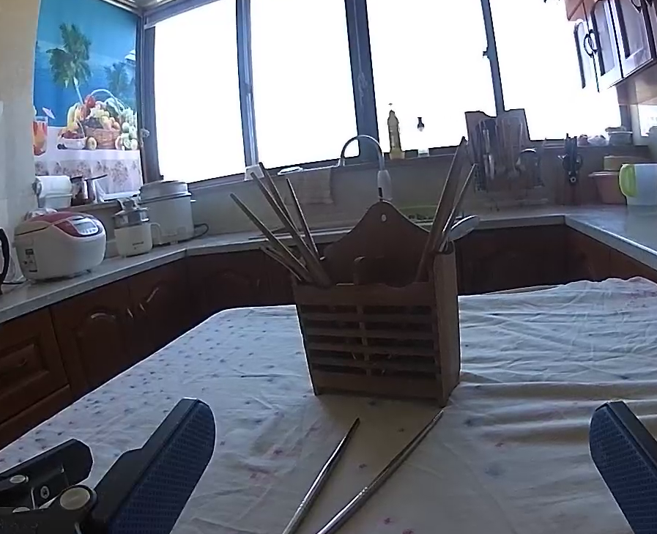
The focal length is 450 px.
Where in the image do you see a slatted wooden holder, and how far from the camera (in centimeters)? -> (379, 344), 41 cm
